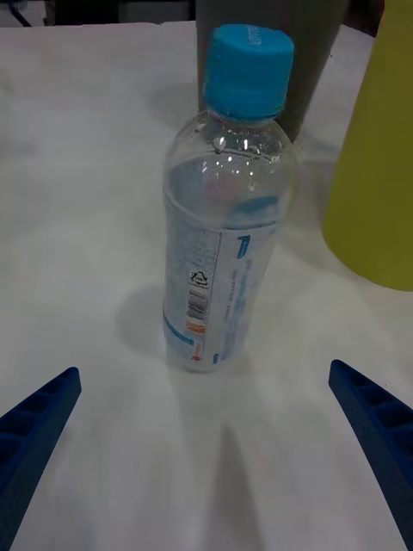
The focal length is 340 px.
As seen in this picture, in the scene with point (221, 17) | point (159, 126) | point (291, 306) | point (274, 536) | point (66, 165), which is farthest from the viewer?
point (159, 126)

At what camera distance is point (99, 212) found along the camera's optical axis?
37.2 centimetres

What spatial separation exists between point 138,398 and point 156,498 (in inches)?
2.50

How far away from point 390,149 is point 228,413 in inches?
9.36

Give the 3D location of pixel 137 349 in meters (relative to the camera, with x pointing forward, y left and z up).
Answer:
(0.265, 0.051, -0.056)

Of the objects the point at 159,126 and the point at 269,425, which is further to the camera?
the point at 159,126

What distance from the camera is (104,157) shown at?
0.45 metres

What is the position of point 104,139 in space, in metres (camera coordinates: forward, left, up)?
(0.482, 0.141, 0.199)

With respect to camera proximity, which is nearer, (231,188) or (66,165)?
(231,188)

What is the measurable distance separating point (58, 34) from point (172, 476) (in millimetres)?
935

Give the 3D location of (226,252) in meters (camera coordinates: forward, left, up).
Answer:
(0.157, -0.011, 0.012)

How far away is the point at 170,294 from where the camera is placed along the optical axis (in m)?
0.20

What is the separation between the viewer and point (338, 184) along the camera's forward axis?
33.7 centimetres

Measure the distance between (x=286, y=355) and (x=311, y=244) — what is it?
146 mm

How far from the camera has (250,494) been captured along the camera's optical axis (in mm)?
206

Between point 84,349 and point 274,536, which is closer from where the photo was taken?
point 274,536

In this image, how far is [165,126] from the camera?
20.70 inches

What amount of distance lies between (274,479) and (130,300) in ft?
0.57

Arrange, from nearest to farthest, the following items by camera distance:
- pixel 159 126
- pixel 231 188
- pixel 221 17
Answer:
pixel 231 188 < pixel 221 17 < pixel 159 126

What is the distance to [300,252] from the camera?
0.36 metres

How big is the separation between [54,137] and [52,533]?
461 millimetres

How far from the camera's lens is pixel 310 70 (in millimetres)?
414

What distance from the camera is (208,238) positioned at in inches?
5.99
